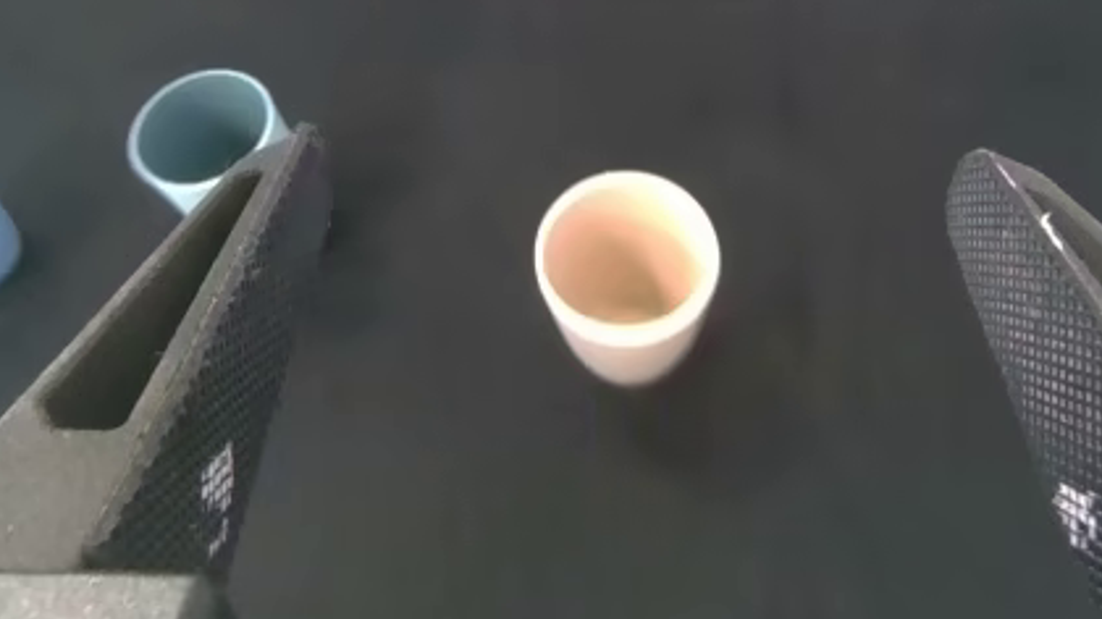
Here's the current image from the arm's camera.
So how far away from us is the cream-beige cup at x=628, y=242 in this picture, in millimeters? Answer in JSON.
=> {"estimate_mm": 407}
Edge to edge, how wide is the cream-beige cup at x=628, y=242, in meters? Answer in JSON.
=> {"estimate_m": 0.084}
